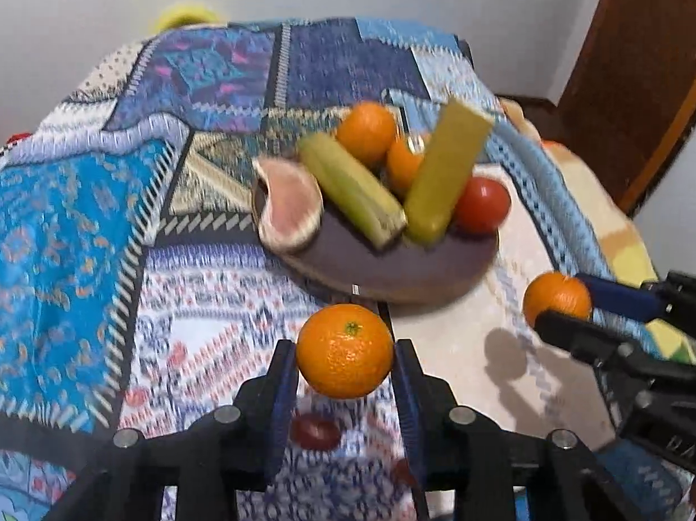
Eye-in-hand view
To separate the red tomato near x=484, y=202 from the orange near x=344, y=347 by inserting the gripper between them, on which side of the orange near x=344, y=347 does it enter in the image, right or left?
Right.
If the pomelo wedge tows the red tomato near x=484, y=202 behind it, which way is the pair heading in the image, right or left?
Left.
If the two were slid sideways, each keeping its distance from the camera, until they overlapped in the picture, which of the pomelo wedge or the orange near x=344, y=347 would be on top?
The orange.
